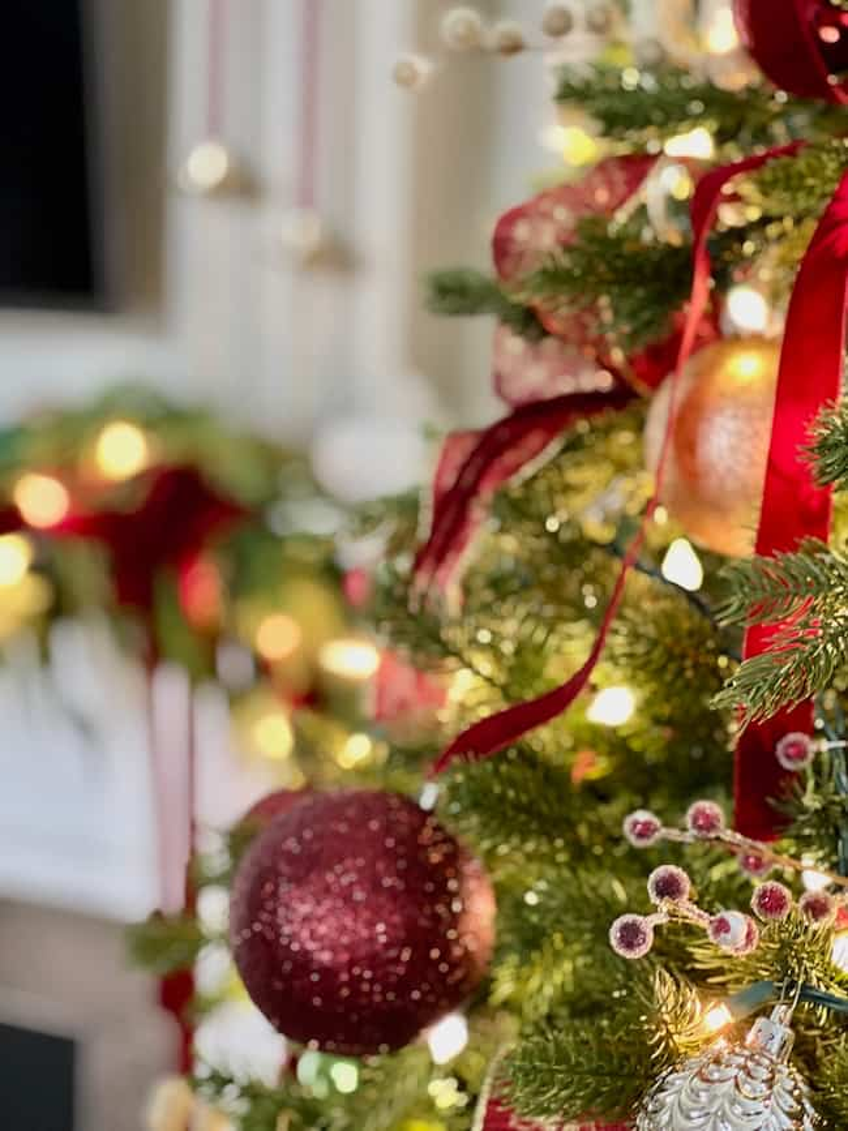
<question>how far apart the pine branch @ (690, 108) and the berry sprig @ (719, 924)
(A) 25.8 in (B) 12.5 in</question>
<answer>(B)</answer>
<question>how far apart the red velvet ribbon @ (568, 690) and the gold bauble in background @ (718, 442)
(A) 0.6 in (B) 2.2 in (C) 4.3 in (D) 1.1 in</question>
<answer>(C)</answer>
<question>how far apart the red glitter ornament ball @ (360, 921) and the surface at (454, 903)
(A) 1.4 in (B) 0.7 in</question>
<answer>(A)</answer>
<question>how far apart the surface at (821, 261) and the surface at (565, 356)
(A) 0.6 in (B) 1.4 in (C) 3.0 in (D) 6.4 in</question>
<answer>(D)</answer>
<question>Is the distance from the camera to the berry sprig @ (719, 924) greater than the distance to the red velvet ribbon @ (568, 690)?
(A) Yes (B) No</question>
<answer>(B)</answer>
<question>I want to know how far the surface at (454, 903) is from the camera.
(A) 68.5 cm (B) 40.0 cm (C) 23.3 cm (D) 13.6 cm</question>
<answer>(A)</answer>
